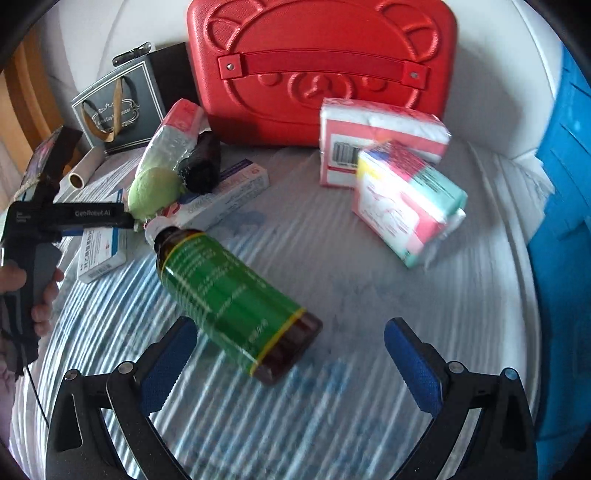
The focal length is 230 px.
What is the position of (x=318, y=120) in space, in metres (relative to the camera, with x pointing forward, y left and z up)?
(0.197, -0.027, 0.129)

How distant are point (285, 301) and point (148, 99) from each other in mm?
373

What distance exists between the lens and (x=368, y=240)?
179mm

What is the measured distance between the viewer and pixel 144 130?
11.69 inches

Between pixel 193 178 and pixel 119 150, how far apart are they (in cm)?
33.5

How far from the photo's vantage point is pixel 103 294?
168mm

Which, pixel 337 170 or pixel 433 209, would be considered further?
pixel 337 170

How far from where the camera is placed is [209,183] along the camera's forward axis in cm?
18.8

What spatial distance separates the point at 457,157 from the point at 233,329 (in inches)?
13.57

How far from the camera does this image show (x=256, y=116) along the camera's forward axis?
20.3cm

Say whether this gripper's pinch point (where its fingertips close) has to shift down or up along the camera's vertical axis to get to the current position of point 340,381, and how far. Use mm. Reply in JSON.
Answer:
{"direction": "down", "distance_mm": 45}

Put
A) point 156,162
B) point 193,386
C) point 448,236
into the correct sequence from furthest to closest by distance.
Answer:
point 156,162 > point 448,236 > point 193,386

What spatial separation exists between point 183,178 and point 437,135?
22.1 centimetres

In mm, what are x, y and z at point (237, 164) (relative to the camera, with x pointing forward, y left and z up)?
(217, 55, 89)

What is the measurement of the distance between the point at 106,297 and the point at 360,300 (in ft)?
0.761

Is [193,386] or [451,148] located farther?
[451,148]

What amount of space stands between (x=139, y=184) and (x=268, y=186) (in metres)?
0.135

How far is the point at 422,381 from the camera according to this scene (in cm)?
6.7

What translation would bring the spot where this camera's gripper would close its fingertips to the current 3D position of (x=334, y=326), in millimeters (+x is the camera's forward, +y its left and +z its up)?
(15, -28, -14)

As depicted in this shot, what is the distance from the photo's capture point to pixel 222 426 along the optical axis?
0.110m

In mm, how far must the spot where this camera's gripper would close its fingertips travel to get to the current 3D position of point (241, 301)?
36

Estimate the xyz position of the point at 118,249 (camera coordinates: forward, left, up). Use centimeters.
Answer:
(18.2, 17.5, 0.3)

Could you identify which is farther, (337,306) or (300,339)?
(337,306)

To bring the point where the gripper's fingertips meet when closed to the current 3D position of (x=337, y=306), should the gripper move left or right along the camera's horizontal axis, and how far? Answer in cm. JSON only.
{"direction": "right", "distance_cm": 3.1}

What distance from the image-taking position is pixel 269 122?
20.8cm

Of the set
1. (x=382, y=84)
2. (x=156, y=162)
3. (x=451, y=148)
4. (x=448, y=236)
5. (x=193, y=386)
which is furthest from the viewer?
(x=451, y=148)

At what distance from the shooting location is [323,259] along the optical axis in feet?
0.566
